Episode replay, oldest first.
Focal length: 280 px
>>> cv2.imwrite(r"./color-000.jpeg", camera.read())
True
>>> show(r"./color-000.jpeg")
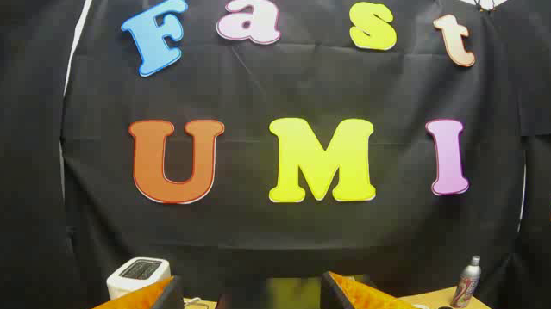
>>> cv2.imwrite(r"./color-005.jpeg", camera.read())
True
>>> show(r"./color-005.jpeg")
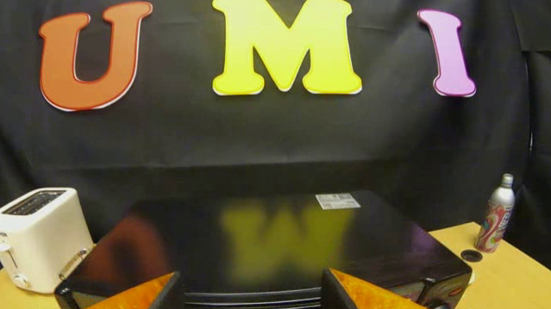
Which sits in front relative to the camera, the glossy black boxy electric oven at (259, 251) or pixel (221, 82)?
the glossy black boxy electric oven at (259, 251)
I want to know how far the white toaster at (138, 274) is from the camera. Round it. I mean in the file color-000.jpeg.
56 cm
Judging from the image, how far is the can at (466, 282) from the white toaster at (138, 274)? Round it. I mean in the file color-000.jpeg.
89 cm
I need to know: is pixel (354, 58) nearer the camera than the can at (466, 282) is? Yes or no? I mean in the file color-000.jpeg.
no
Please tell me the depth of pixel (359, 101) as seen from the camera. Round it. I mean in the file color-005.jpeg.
63 cm
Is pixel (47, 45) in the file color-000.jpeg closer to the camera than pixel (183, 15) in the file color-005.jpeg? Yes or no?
no
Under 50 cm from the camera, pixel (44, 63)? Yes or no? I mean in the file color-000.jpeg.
no
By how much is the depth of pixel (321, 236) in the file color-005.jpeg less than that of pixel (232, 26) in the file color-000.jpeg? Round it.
68 cm
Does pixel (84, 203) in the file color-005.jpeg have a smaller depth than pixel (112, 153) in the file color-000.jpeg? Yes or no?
yes
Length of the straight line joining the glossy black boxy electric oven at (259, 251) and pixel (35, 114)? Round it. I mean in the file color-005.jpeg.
69 cm
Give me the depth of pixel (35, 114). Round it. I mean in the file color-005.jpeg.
49 cm
